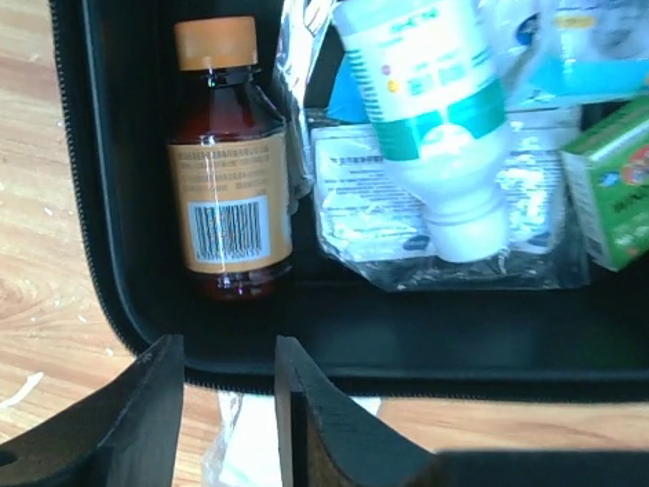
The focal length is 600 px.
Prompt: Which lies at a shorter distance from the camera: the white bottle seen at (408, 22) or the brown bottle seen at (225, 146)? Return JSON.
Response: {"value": "white bottle"}

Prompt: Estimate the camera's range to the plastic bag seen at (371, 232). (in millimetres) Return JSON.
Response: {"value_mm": 239}

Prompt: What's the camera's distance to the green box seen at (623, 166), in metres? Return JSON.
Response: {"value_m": 0.203}

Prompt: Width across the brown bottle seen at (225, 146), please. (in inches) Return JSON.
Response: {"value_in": 1.6}

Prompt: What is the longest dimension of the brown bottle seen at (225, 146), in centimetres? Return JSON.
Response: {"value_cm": 9.7}

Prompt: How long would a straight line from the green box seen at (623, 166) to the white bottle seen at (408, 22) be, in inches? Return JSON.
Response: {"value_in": 3.7}

